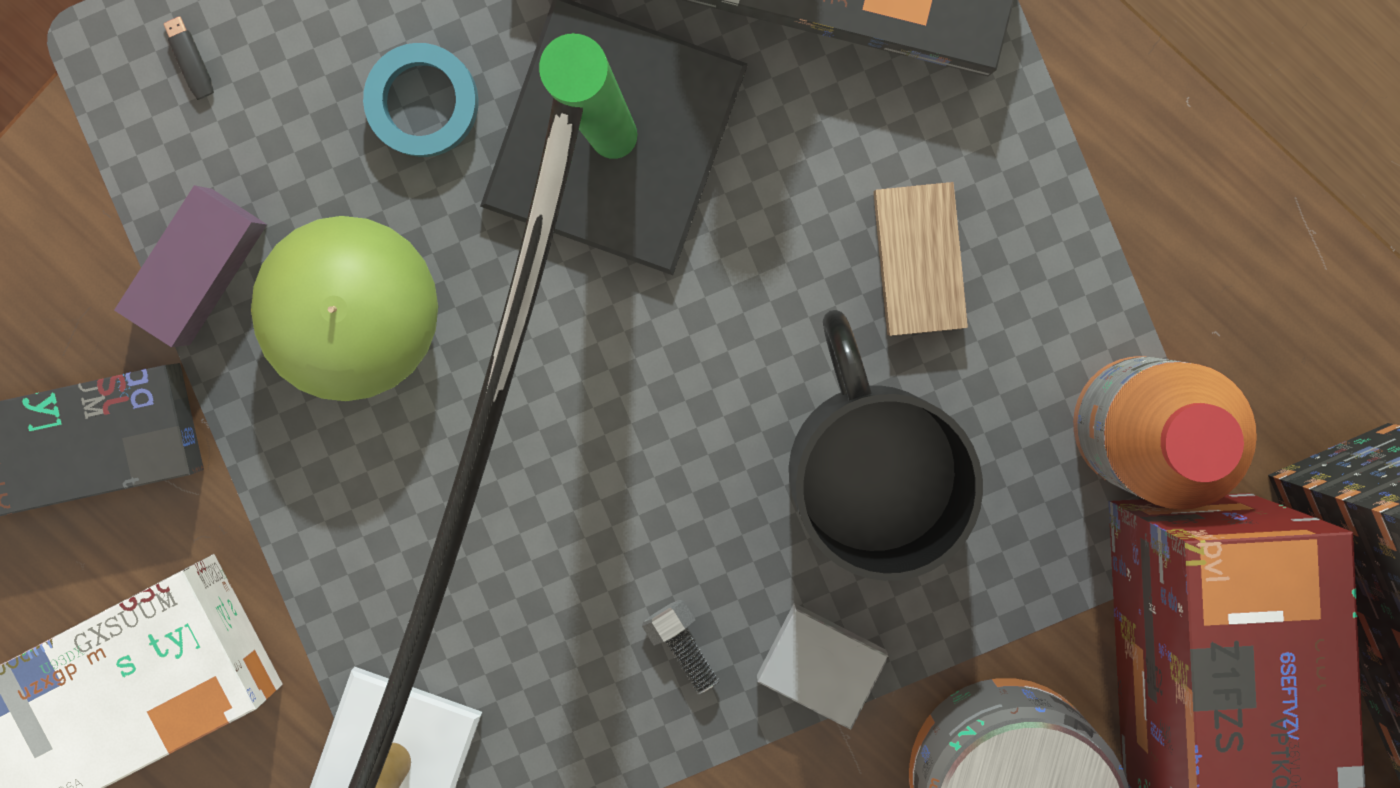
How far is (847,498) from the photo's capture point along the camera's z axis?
49.30 inches

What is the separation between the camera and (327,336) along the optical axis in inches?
46.55

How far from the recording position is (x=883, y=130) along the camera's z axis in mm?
1250

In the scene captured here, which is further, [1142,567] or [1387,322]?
[1387,322]

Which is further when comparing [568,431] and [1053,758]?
[568,431]

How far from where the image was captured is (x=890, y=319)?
4.054 ft

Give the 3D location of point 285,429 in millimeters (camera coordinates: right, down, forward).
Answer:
(-183, 16, 1256)

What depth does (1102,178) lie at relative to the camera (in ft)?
4.105

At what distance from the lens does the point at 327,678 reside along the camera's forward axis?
1260mm

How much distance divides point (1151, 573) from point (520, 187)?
0.320 m

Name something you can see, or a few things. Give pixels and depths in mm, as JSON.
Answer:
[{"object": "block", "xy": [822, 666], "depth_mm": 1235}]

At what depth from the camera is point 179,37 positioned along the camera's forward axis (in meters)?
1.241

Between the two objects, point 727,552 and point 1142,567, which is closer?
point 1142,567

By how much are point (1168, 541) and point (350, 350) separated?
346 millimetres

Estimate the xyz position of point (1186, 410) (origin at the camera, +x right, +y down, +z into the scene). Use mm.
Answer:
(187, 6, 1091)

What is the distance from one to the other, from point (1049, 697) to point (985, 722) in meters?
0.057

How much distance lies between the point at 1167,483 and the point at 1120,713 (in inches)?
6.63

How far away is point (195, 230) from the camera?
120.8 centimetres
